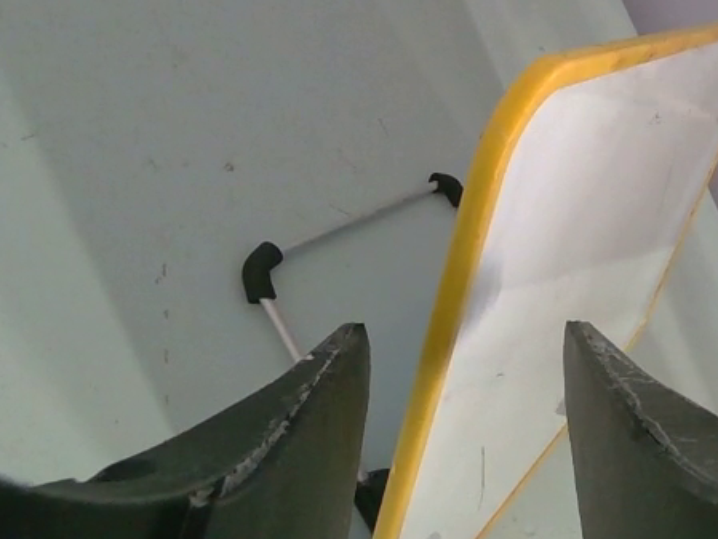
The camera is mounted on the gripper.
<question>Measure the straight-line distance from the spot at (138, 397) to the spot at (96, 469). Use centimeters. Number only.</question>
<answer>2.5</answer>
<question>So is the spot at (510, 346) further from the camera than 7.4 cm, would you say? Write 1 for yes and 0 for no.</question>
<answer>1</answer>
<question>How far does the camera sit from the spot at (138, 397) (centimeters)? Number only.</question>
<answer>24.1</answer>
